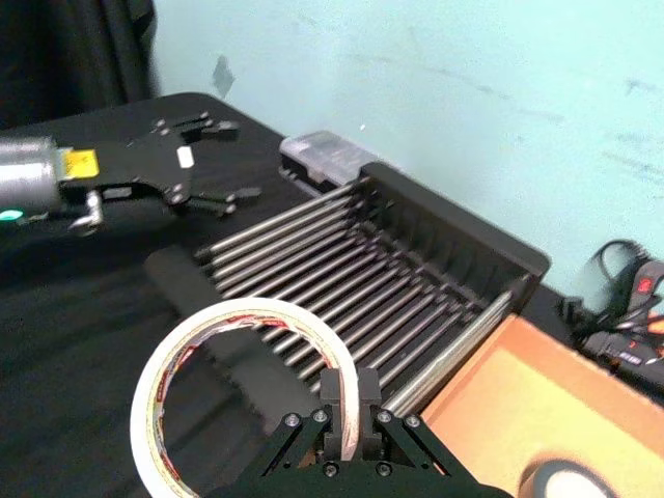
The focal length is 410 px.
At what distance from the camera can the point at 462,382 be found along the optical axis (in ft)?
1.061

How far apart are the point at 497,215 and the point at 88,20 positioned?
88.8 centimetres

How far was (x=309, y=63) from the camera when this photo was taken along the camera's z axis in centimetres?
59.5

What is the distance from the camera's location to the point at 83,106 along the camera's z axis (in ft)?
3.132

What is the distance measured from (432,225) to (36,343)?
37.3 cm

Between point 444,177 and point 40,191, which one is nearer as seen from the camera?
point 40,191

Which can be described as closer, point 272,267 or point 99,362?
point 99,362

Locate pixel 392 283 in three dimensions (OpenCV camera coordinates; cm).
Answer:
(6.2, 3.1, 43.9)

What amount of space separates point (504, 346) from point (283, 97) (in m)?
0.509

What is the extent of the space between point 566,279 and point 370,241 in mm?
218

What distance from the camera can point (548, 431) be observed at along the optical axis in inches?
12.91

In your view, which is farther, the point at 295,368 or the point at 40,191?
the point at 295,368

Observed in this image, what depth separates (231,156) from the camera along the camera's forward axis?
62.9 cm

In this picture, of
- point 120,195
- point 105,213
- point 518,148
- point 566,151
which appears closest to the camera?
point 120,195

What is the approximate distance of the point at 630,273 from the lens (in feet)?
1.233

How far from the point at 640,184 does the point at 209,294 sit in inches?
14.78

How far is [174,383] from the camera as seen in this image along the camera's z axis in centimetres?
33.3

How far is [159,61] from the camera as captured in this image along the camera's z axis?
0.947m

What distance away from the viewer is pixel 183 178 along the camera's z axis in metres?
0.318

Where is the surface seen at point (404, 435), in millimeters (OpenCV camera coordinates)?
(25, 65, 146)

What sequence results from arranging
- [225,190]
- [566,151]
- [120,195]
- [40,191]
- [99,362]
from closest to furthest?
1. [40,191]
2. [120,195]
3. [99,362]
4. [566,151]
5. [225,190]

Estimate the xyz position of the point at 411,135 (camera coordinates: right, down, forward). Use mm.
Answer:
(97, -151, 515)

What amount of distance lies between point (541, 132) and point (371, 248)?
0.680 ft
